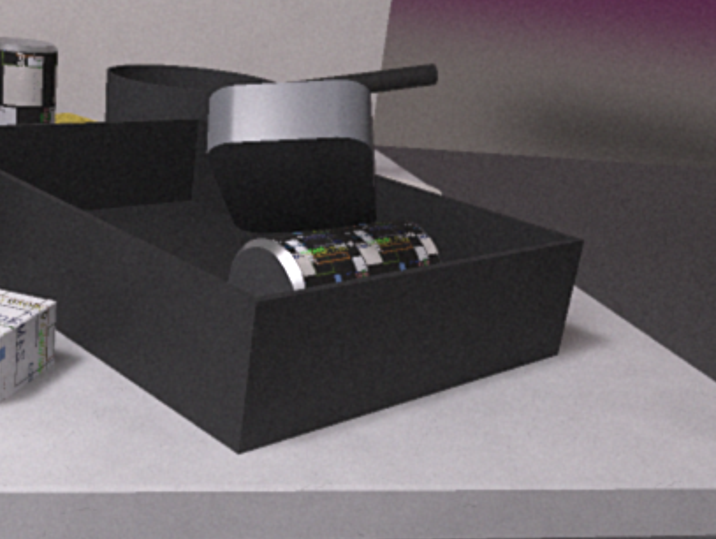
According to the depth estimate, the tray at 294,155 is 53.9 cm from the camera.
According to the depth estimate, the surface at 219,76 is 102.8 cm from the camera.
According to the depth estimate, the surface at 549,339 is 62.0 cm from the camera.
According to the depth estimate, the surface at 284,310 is 44.0 cm from the camera.
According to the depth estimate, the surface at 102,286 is 51.1 cm from the camera.
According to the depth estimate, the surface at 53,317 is 49.7 cm from the camera.
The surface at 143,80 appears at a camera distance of 100.2 cm.
